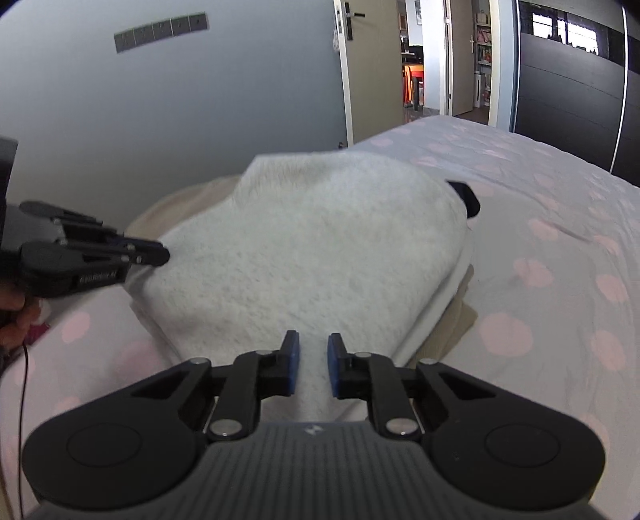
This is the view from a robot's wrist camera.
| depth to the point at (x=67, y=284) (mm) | 127 |
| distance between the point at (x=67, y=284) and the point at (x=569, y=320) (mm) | 522 |
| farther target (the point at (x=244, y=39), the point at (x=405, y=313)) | point at (x=244, y=39) |
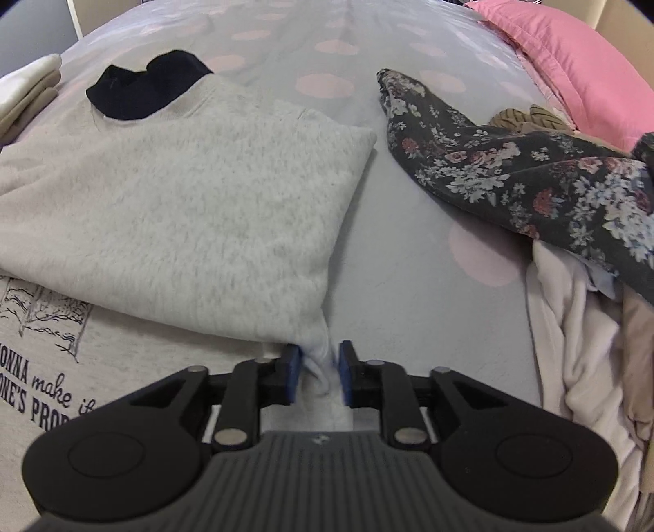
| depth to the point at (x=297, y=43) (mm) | 404 |
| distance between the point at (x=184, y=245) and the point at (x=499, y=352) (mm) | 218 |
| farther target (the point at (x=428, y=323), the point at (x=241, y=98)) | point at (x=241, y=98) |
